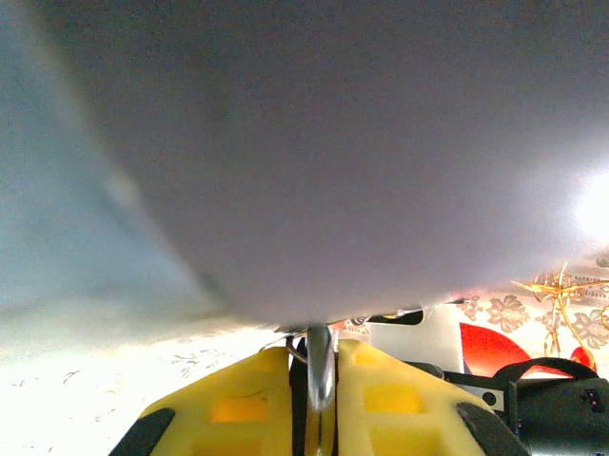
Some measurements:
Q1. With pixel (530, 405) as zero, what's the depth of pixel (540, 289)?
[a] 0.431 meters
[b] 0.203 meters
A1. [a]

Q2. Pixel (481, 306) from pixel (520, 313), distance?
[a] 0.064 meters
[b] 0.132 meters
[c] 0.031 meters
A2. [a]

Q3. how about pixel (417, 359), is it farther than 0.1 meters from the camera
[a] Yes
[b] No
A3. [a]

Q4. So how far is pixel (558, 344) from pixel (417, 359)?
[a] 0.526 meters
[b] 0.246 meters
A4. [a]

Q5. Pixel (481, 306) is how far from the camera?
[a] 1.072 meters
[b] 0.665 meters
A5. [b]

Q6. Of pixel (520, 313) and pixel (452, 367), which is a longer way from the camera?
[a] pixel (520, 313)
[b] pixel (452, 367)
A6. [a]

